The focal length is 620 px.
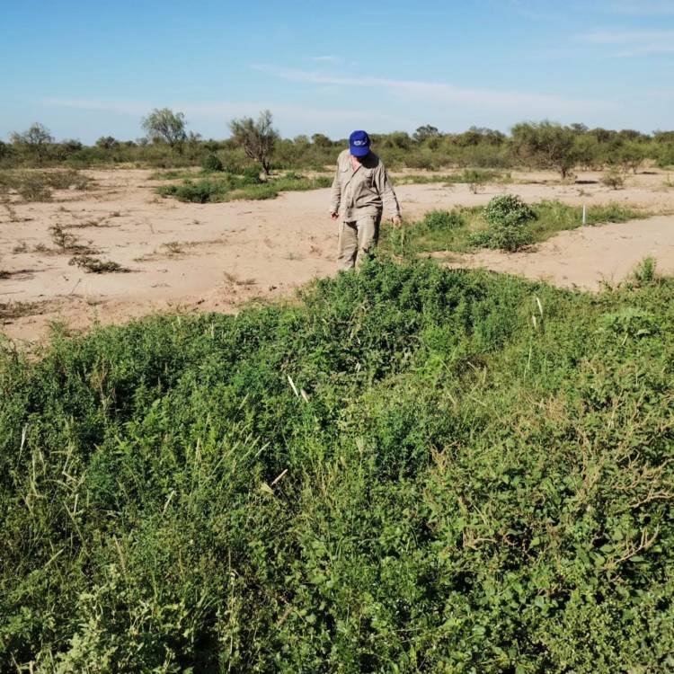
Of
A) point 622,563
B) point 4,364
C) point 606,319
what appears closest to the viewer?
point 622,563

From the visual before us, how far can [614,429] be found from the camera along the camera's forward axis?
3295 millimetres

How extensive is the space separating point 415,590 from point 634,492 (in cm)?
116

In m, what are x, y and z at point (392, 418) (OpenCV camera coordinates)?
(0.35, 0.51, 3.94)

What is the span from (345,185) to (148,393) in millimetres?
3901

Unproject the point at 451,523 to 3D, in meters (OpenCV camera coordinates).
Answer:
(0.57, 0.93, 3.10)

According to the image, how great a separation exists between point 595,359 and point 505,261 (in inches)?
206

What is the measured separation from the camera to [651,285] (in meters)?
7.50

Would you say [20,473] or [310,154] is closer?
[20,473]

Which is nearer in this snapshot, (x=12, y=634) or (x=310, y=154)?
(x=12, y=634)

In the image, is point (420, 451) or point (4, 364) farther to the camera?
point (4, 364)

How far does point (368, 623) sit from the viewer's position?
2678 mm

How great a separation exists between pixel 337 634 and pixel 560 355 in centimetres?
340

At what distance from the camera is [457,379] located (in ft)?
16.3

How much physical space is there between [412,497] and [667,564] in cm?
124

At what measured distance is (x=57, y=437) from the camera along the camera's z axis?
3992mm

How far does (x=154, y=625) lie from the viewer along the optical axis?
2557 millimetres

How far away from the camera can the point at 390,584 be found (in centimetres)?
269

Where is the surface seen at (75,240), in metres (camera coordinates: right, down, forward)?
(-4.61, -1.71, 10.99)

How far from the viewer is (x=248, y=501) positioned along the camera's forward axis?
3.51 metres

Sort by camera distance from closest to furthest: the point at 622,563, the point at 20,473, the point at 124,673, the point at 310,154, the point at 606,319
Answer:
the point at 124,673 → the point at 622,563 → the point at 20,473 → the point at 606,319 → the point at 310,154

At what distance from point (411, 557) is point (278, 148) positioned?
33469 mm

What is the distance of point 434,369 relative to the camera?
506 cm
